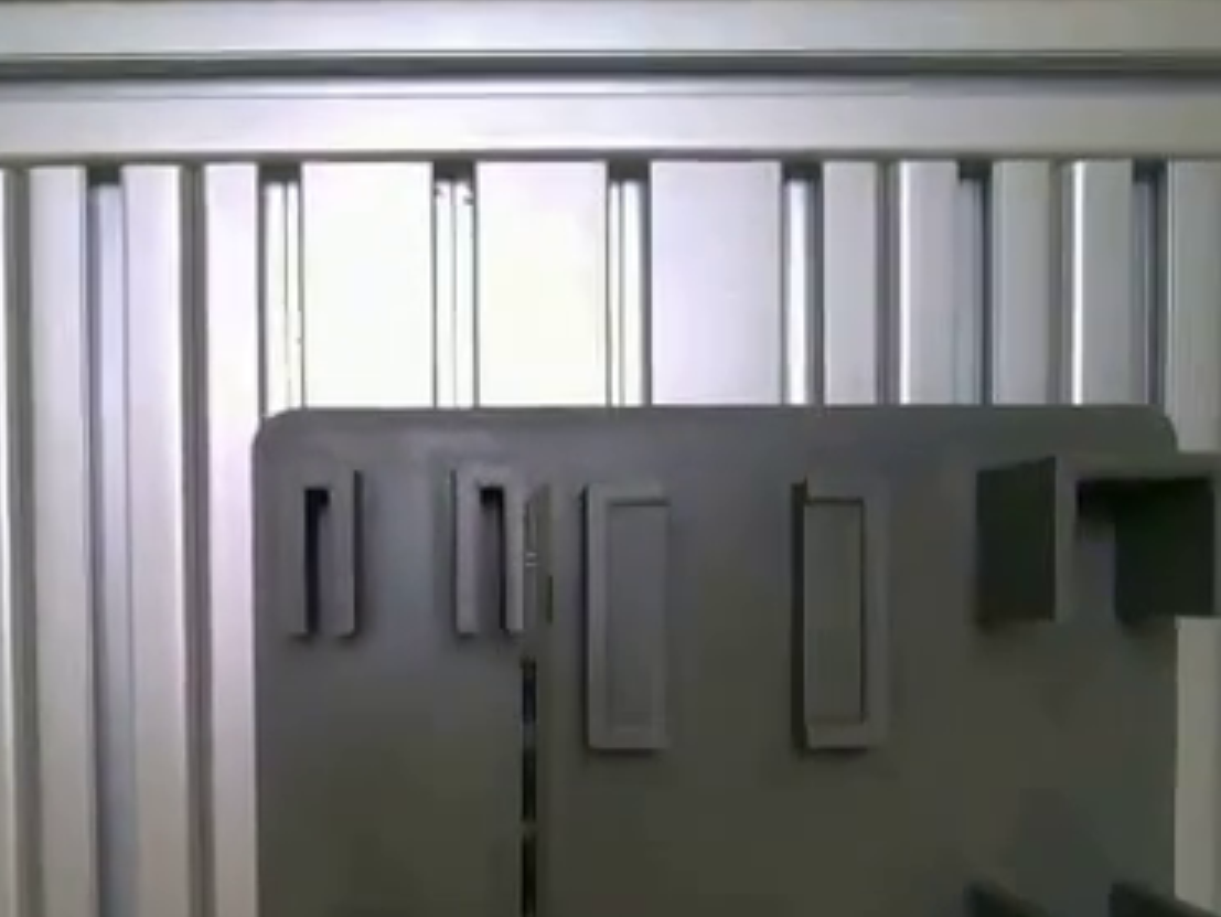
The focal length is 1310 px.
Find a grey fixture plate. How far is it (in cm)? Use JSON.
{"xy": [799, 743], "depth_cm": 28.7}
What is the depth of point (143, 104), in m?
0.293
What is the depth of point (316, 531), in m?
0.274
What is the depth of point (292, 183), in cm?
29.8
